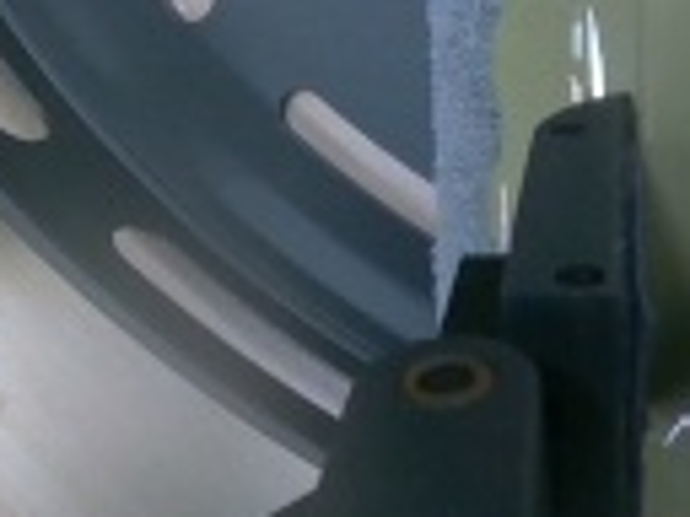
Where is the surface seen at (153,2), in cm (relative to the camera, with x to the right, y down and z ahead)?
(-3.3, -4.6, 22.0)

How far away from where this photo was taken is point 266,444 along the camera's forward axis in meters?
0.231

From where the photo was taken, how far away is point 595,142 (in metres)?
0.092

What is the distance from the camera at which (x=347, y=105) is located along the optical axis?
21.2 cm

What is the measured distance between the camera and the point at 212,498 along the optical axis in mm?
237

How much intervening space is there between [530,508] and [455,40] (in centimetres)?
8.1

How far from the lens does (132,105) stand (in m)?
0.225

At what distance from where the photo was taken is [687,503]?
10.0cm

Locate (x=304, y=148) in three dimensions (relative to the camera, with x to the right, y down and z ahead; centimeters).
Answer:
(-0.6, -2.0, 21.6)

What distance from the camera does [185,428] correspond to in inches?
9.28

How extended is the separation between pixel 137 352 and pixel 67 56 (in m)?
0.056

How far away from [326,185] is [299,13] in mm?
31

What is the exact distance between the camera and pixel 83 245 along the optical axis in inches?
7.73

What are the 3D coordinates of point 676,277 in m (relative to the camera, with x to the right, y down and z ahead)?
(0.028, 0.002, 0.096)

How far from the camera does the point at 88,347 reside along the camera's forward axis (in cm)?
23.9

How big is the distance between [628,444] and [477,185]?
6.4 centimetres

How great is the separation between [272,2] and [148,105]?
3.0 cm
